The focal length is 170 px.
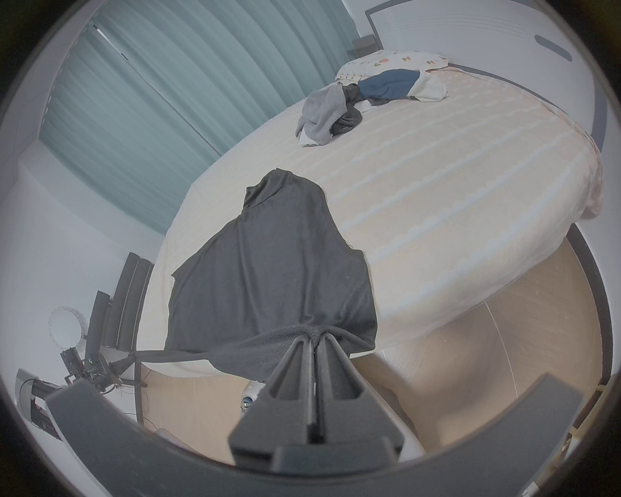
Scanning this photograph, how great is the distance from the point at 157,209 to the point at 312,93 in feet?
8.043

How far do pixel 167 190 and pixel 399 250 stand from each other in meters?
2.396

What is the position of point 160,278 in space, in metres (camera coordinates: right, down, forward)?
(-0.747, 0.149, 0.656)

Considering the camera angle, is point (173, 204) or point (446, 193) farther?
point (173, 204)

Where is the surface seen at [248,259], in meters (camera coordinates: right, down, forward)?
(-0.137, 0.024, 0.356)

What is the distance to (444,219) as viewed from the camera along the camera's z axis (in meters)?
0.204

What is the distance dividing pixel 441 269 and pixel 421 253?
0.035 meters

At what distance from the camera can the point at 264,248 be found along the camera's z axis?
347 millimetres

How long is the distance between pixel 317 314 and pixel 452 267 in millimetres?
195

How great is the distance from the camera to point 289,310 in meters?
0.248

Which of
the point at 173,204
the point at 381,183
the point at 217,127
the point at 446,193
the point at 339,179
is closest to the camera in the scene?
the point at 446,193

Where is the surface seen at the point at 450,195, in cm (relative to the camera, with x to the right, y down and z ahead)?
(22.3, -8.4, 21.3)

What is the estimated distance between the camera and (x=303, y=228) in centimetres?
32.4

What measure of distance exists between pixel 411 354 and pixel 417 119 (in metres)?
0.704

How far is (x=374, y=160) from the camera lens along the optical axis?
32.8cm

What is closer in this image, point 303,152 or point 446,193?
point 446,193

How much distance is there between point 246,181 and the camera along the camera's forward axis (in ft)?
1.975

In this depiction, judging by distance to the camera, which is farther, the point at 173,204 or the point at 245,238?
the point at 173,204

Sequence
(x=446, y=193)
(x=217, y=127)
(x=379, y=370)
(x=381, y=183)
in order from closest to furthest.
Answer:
(x=446, y=193)
(x=381, y=183)
(x=379, y=370)
(x=217, y=127)

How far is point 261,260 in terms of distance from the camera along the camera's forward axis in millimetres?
334

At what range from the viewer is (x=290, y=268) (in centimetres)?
29.0

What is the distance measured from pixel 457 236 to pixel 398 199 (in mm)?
113

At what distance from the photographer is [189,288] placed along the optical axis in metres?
0.435
